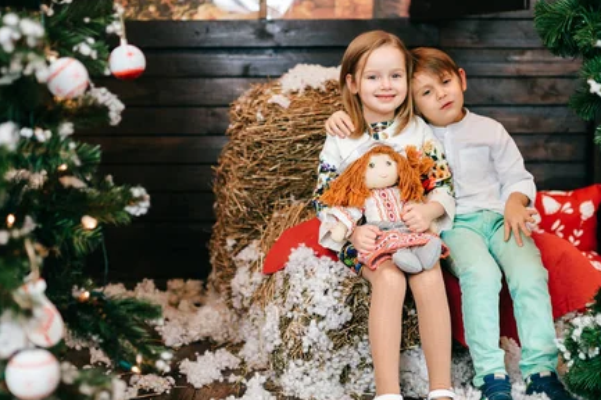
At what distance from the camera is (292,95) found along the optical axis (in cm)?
319

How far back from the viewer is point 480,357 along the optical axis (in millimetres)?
2468

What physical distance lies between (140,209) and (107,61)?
1.06ft

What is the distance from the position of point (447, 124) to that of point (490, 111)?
141 centimetres

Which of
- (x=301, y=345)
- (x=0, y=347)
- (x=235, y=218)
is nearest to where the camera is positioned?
(x=0, y=347)

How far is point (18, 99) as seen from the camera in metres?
1.61

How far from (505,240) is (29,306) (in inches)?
65.2

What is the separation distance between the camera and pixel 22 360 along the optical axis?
1413mm

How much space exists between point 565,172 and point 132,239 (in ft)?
7.18

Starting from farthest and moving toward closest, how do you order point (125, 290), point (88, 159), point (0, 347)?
point (125, 290) → point (88, 159) → point (0, 347)

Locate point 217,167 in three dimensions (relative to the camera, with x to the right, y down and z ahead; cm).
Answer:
(-38, -15, 383)

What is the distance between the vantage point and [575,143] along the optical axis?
166 inches

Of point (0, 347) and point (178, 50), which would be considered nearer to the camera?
point (0, 347)

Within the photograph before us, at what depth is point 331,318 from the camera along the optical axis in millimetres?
2600

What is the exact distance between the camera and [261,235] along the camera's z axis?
3195mm

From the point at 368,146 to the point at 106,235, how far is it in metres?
1.95

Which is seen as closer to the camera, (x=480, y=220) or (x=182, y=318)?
(x=480, y=220)

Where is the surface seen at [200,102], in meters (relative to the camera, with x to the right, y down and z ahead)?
(-0.49, -0.48, 4.16)

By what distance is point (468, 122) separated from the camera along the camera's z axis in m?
2.86

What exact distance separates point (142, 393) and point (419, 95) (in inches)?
51.9

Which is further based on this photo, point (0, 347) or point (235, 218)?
point (235, 218)

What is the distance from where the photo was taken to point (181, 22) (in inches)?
160

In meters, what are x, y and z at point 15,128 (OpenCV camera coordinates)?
(-0.52, -0.13, 1.52)
